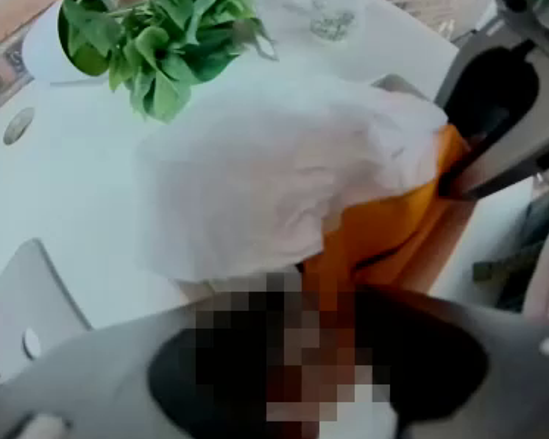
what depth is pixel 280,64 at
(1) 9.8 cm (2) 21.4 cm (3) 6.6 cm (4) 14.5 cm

(2)

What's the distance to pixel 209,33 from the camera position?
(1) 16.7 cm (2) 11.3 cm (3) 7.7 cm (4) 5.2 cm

(1)

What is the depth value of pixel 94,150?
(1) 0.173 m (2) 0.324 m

(1)

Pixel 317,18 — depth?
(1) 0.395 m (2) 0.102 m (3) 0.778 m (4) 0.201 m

(4)

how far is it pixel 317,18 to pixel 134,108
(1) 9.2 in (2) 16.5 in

(1)

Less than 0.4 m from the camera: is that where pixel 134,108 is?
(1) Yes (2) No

(1)

